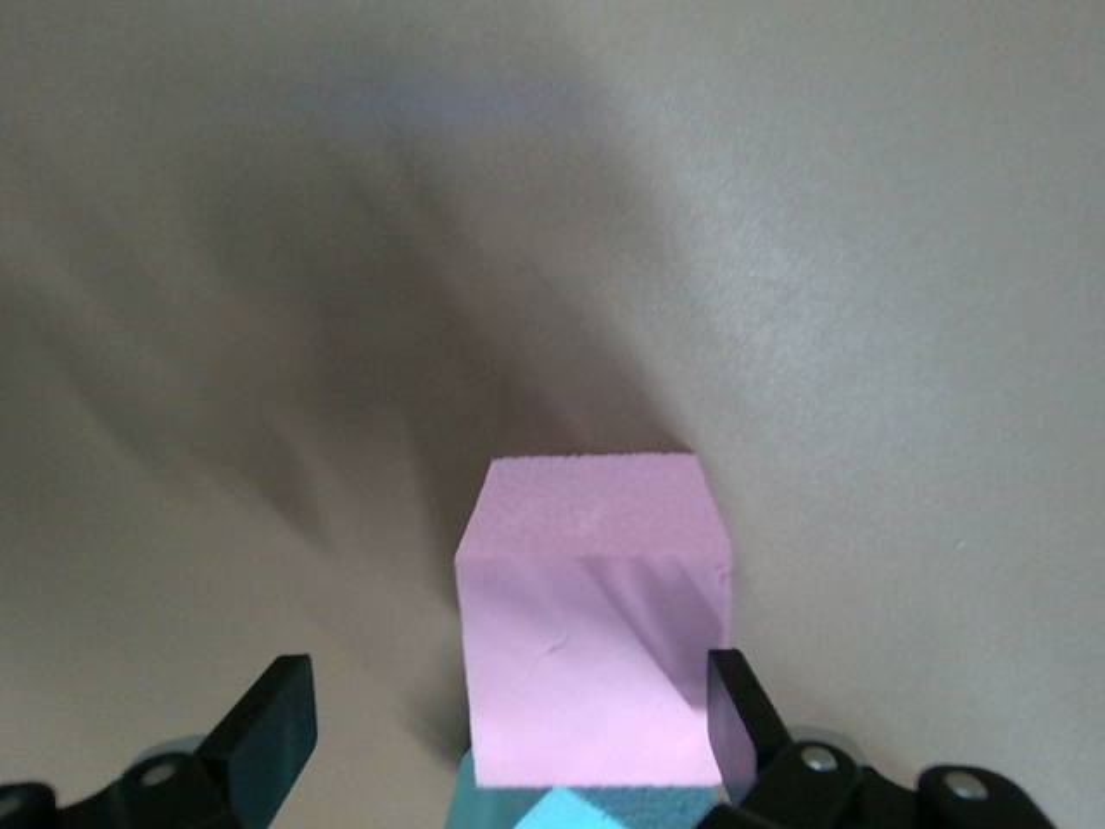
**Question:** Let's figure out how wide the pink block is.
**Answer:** 2.2 in

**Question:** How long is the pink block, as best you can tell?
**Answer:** 3.2 in

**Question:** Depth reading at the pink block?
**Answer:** 5.5 in

